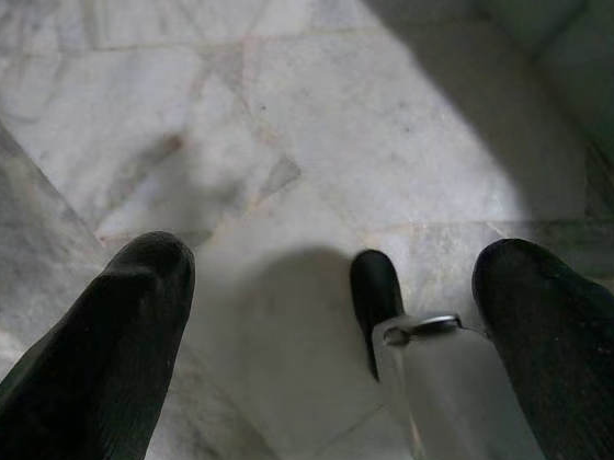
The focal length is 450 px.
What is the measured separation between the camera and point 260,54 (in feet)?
2.196

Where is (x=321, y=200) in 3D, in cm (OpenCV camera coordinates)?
(2.2, -4.3, 66.2)

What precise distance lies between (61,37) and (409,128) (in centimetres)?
56.3

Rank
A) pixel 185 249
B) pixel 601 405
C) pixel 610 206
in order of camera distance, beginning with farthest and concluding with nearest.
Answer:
pixel 610 206
pixel 185 249
pixel 601 405

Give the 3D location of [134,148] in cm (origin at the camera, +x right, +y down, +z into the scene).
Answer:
(-26.8, -12.6, 69.1)

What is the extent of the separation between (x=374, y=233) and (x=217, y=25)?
39.5cm

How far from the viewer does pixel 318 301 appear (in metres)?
0.664

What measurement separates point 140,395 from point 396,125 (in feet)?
2.055

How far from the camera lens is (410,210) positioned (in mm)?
651

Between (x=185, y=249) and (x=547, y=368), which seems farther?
(x=185, y=249)

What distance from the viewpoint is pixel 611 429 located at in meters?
0.062

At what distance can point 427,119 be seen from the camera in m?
0.648

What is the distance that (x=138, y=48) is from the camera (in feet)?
2.263

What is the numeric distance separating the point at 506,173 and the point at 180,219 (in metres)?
0.486

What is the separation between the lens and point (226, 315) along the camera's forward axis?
676 mm

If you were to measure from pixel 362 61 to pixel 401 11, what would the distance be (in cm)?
9.2

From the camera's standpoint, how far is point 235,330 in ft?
2.214

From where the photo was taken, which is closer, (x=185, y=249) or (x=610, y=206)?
(x=185, y=249)

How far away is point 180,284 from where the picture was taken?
0.091 meters

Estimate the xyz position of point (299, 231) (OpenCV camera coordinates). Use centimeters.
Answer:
(-1.1, 0.3, 66.5)

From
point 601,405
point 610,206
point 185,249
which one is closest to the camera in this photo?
point 601,405

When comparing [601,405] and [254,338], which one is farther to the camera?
[254,338]

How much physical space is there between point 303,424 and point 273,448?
0.059 m
